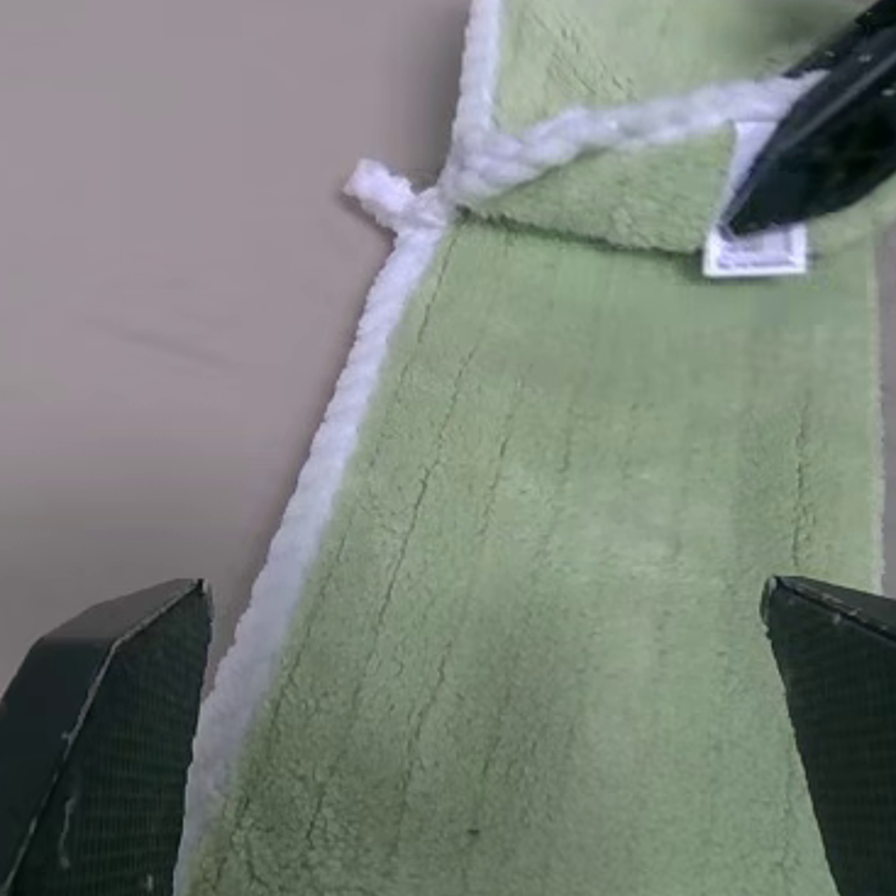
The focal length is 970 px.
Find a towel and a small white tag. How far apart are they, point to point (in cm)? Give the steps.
Towel: pixel (504, 860), depth ≈ 15.0 cm
Small white tag: pixel (780, 250), depth ≈ 22.8 cm
Difference across the image ≈ 14.0 cm
Depth difference = 22.8 - 15.0 = 7.8 cm
Total distance = sqrt(difference across the image^2 + depth difference^2) = sqrt(14.0^2 + 7.8^2) = 16.0 cm
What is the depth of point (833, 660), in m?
0.090
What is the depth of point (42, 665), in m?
0.075
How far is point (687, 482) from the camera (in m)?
0.198
